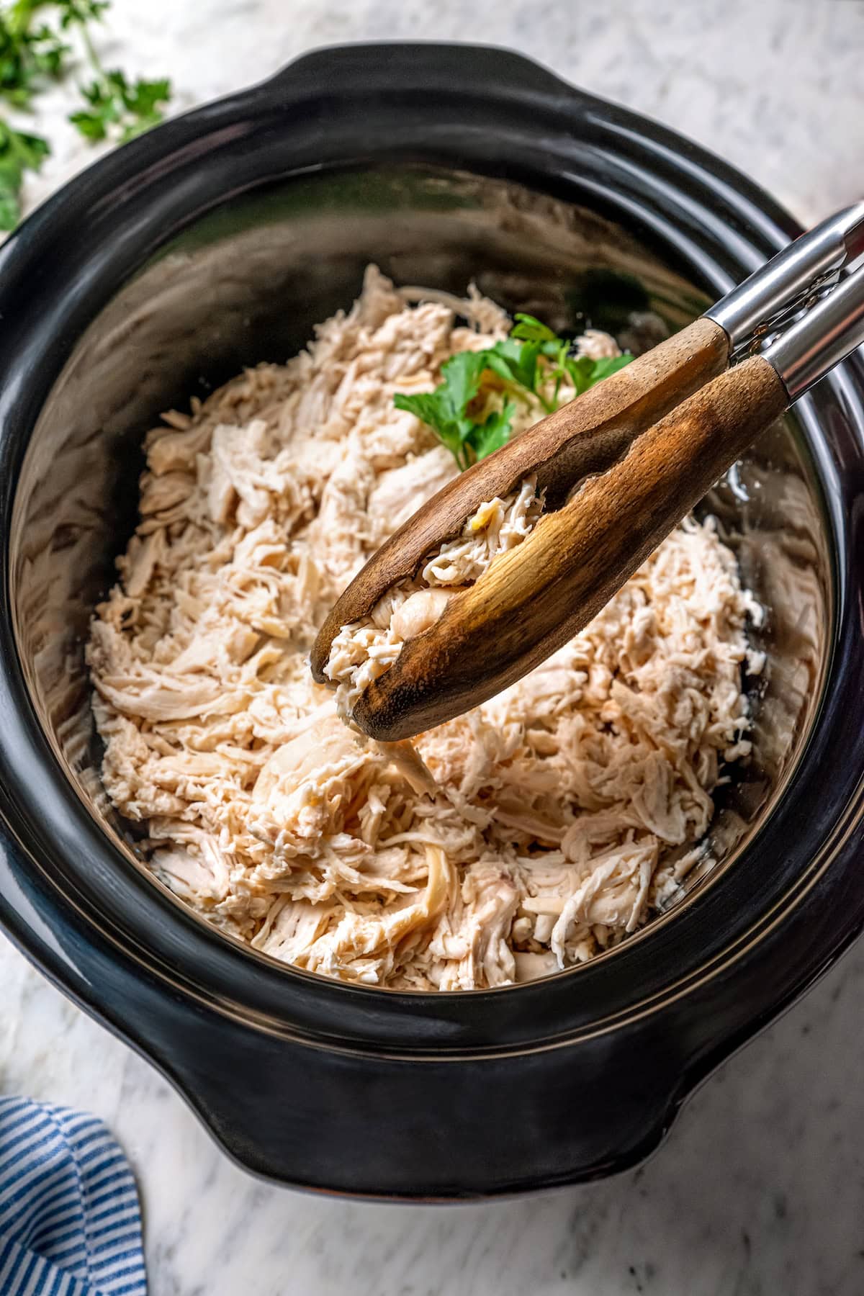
distance camera the surface at (88, 698)
Reply in plain English. Answer: About 49.5 cm.
How far is the slow cooker handle at pixel (421, 71) to the wooden tong arm at pixel (572, 559)? Reply in plain English. Answer: Somewhere around 18.9 cm.
Camera-to-wooden tong arm at pixel (572, 559) range? Reply in plain English. Answer: About 41.8 cm.
The slow cooker handle at pixel (421, 71) — depth? Reply in plain English. Answer: It's roughly 51.3 cm from the lens.
I want to know how far the parsley garnish at pixel (500, 385) is from the camera. Reply in plain English. Answer: Estimated at 53.6 cm.
With the surface at (698, 470) as zero, what's the depth of the surface at (149, 631)? Reply in plain English. Answer: About 9.2 cm.
